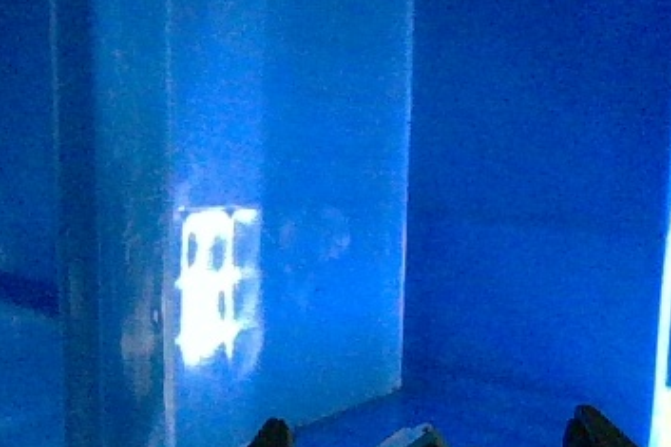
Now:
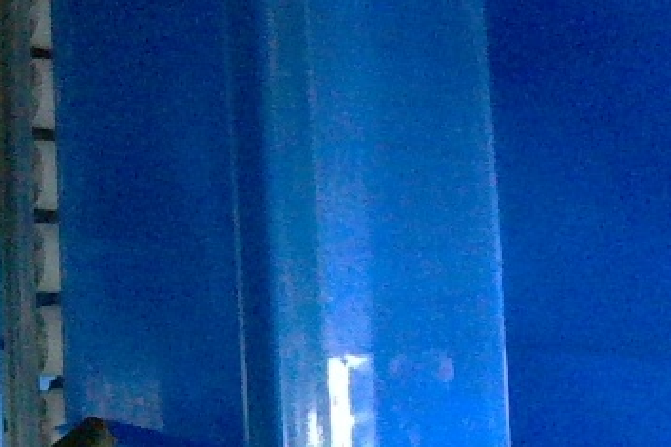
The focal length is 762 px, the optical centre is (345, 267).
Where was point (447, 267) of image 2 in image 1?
[352, 119]
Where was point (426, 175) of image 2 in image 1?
[336, 12]
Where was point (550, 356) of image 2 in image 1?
[452, 224]
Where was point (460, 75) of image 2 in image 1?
out of view
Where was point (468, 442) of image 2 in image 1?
[360, 307]
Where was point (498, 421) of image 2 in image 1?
[393, 288]
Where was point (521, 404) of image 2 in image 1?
[418, 272]
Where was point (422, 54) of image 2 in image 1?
out of view
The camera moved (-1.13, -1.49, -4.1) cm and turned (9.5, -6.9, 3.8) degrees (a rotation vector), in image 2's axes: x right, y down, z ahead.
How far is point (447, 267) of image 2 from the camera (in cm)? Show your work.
In image 1: (352, 119)
Lens distortion: small
With the camera's turn undone = (352, 119) rotated by (-9.5, 6.9, -3.8) degrees = (438, 243)
Disparity in y = 243 - 267 = -24 px
Pixels from centre = 243 - 267 = -24 px
Depth = (focal length * move down - pixels from centre * move ahead) / disparity = (762 * (-1.49) - (-24) * (-4.1)) / (-24) = (-1135.38 - 98.4) / (-24) = -1233.78 / (-24) = 51.4 cm
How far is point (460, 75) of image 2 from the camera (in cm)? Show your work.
In image 1: out of view, so can't triangulate
Depth by eye ~ 54.2 cm
